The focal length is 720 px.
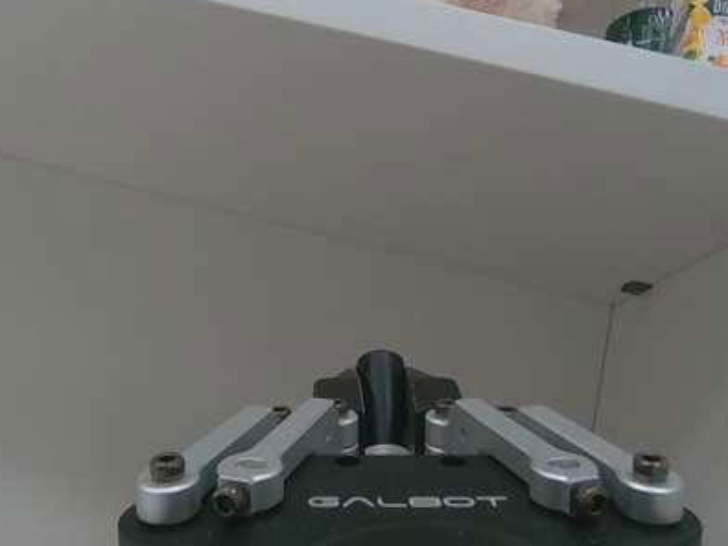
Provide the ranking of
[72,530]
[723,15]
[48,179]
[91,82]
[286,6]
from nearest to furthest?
[286,6] → [723,15] → [91,82] → [72,530] → [48,179]

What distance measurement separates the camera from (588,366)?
440mm

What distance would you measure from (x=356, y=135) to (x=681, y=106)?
12.6 cm

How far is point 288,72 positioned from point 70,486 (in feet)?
0.95

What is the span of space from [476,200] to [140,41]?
6.27 inches

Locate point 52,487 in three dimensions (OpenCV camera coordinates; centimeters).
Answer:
(-17.9, 12.3, 41.8)

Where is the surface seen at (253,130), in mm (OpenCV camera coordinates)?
(-49, -63, 315)

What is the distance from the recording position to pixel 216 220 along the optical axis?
456 millimetres

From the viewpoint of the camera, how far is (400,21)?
0.22 metres

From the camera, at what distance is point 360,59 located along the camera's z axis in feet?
0.77

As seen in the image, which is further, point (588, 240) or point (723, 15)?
point (588, 240)

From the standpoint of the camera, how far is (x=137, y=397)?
1.412ft

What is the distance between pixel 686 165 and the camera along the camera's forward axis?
24.9cm

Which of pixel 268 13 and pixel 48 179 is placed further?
pixel 48 179

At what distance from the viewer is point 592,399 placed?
1.427ft

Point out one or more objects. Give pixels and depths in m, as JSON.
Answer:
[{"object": "shelf board", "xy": [321, 93], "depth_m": 0.264}]

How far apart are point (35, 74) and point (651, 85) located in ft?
0.84

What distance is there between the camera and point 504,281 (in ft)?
1.48
